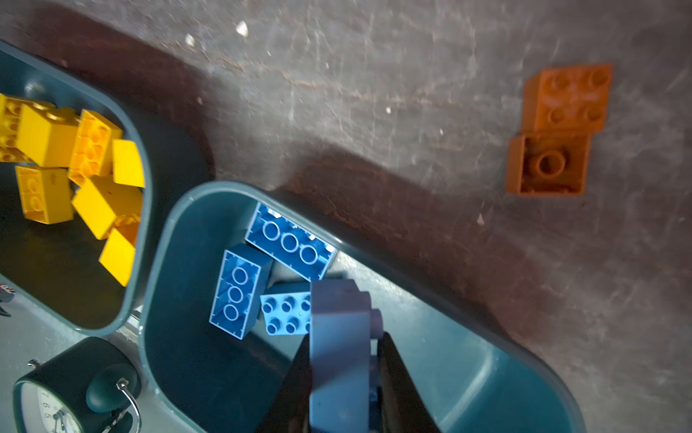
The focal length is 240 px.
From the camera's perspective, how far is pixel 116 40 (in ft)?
0.693

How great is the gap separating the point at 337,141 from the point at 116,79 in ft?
0.697

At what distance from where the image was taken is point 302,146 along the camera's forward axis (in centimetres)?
18.7

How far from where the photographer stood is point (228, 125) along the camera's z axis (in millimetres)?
199

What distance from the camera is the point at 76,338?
0.282 metres

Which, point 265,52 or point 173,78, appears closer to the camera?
point 265,52

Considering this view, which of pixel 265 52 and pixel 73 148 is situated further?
pixel 73 148

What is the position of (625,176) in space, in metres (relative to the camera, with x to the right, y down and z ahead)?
(0.169, -0.018, 0.144)

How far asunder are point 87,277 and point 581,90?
37.9 cm

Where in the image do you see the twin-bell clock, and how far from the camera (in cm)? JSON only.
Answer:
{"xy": [78, 378], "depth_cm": 22.7}

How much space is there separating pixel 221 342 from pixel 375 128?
20.8 cm

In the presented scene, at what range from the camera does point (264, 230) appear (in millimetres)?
175

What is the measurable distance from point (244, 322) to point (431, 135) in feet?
0.624

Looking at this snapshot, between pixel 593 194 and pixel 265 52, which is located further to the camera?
pixel 265 52

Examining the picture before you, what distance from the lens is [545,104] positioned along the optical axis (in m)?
0.132

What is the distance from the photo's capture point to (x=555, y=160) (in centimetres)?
13.4

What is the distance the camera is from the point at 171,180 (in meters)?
0.160

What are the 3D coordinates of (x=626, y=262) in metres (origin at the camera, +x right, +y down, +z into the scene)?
(0.177, 0.031, 0.150)
